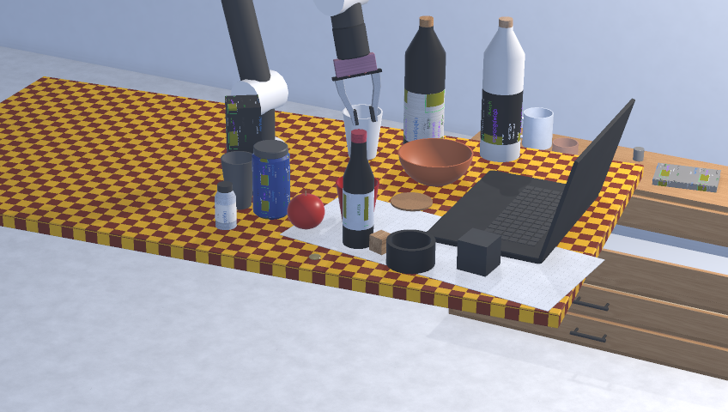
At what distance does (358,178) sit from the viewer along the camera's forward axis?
10.030ft

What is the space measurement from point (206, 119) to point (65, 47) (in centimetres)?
323.4

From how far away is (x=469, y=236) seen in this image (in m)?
3.029

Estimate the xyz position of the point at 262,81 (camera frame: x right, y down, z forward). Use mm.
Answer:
(-215, -264, 3421)

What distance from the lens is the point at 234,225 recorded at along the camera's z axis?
319.7 centimetres

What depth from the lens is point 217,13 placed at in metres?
6.384

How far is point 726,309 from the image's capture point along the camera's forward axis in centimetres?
436.5

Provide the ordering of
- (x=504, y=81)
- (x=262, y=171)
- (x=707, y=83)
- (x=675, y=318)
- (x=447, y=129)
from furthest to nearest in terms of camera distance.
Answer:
1. (x=447, y=129)
2. (x=707, y=83)
3. (x=675, y=318)
4. (x=504, y=81)
5. (x=262, y=171)

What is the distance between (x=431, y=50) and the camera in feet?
11.215

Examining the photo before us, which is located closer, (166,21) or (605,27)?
(605,27)

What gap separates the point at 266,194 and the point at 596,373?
5.269ft

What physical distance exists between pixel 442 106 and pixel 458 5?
2.470m

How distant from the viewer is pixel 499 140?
349.1 cm

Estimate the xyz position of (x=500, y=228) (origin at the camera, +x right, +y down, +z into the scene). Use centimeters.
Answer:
(26.9, 4.5, 317.3)

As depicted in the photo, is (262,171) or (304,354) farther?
(304,354)

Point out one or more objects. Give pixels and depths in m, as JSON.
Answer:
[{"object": "block", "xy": [478, 251], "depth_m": 3.001}, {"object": "bowl", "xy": [435, 160], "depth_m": 3.465}]

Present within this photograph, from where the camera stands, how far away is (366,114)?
3.542 meters

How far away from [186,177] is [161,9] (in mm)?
3191
